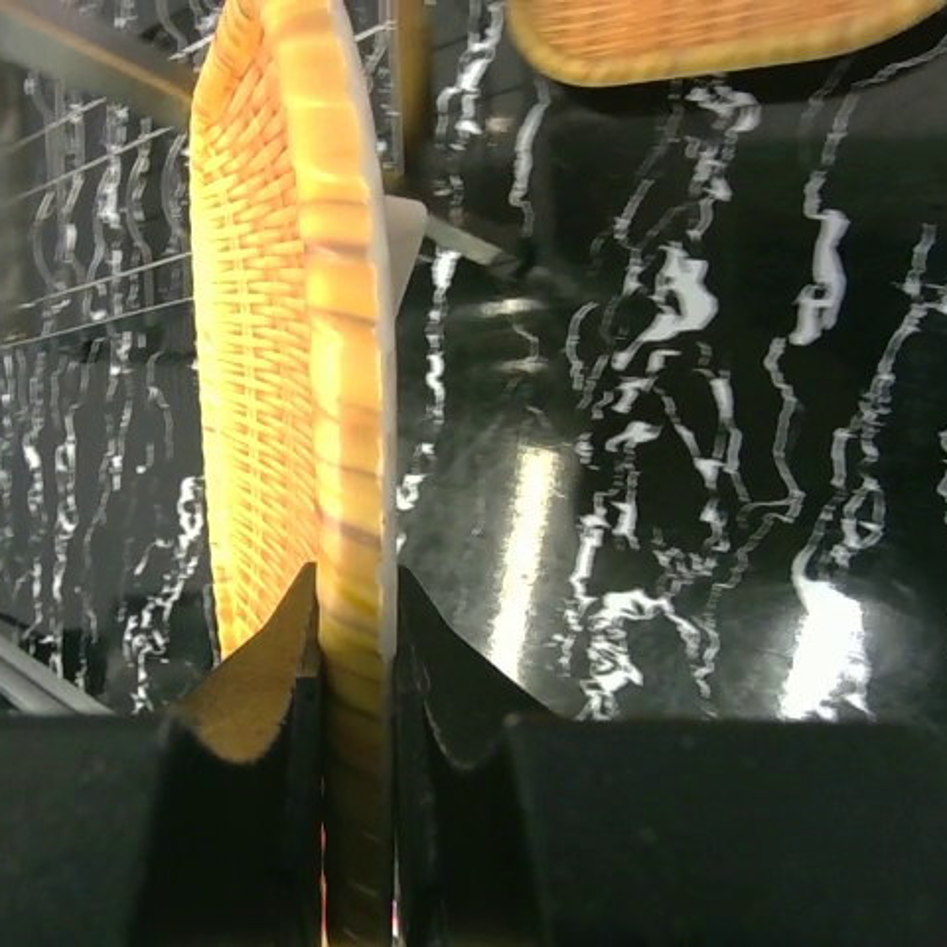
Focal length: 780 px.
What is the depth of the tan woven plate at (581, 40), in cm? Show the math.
True span ≈ 14.3 cm
Edges: (515, 43), (871, 43)
Span in pixels = 871 - 515 = 356 px
Depth = focal length · true span / span in pixels = 780 · 14.3 / 356 = 31.3 cm
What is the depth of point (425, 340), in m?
0.418
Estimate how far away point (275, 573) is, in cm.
23.9
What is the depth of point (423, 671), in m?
0.092
